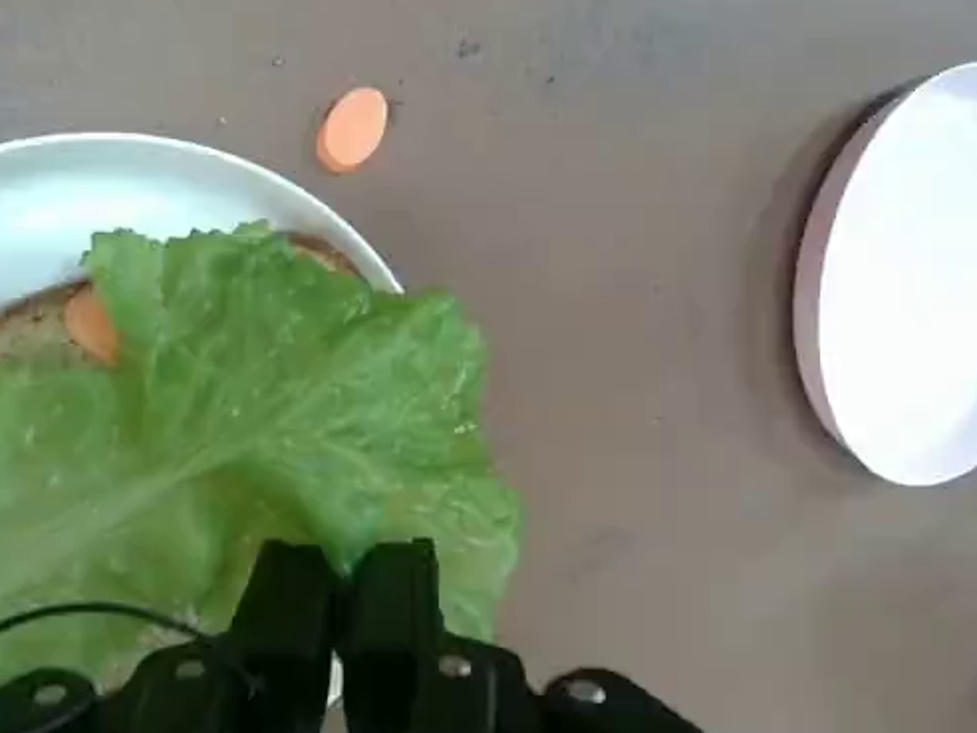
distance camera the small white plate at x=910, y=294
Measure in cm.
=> I'd estimate 34.2 cm.
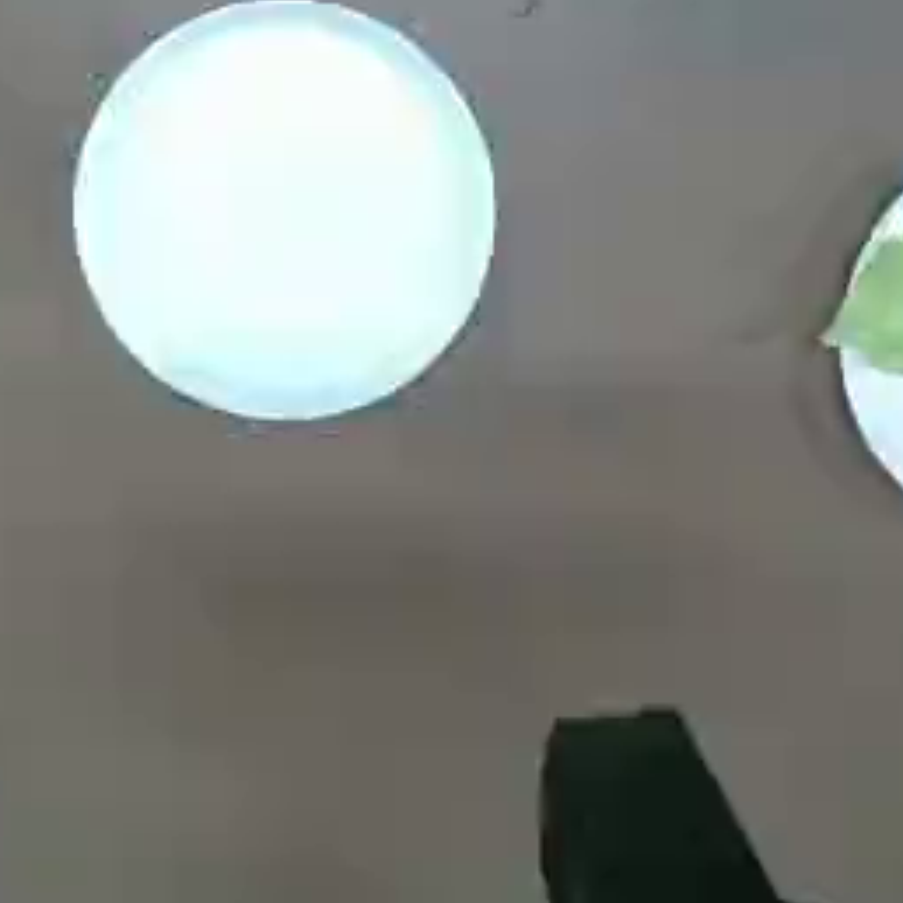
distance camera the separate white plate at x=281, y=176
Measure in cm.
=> I'd estimate 59.2 cm.
